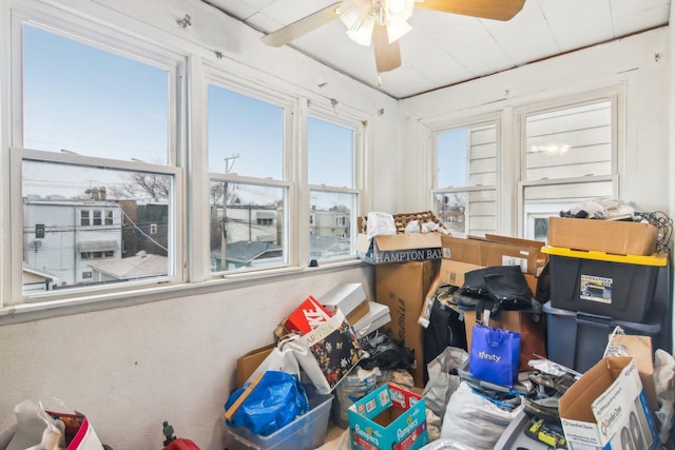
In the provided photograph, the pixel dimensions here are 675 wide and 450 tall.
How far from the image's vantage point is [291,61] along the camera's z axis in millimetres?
2494

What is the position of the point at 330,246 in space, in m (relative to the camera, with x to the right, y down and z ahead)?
(-0.06, 0.19, 2.97)

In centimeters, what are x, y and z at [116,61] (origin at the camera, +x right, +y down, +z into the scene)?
(-119, -88, 177)

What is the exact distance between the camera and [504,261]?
238 cm

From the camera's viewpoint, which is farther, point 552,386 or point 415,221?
point 415,221

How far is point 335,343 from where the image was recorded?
7.12 feet

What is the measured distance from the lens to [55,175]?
5.10 feet

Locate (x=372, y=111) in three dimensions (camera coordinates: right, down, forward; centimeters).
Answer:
(35, -113, 326)

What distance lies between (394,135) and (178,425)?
10.2 feet

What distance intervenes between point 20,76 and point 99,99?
0.99 feet

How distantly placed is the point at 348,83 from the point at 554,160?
1894 mm

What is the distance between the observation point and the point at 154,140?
189 cm

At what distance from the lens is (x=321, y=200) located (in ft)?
9.41

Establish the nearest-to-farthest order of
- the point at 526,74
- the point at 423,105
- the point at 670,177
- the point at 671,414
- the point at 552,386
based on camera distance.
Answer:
the point at 671,414
the point at 552,386
the point at 670,177
the point at 526,74
the point at 423,105

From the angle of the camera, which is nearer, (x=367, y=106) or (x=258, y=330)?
(x=258, y=330)

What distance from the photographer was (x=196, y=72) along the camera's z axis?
1961mm

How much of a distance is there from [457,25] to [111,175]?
7.66 feet

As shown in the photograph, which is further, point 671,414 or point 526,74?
point 526,74

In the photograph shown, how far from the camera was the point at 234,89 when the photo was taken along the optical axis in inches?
87.1

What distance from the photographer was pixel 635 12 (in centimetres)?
210

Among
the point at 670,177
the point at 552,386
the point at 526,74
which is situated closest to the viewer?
the point at 552,386

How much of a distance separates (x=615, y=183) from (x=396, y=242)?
166cm

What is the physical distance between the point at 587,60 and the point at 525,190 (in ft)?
3.48
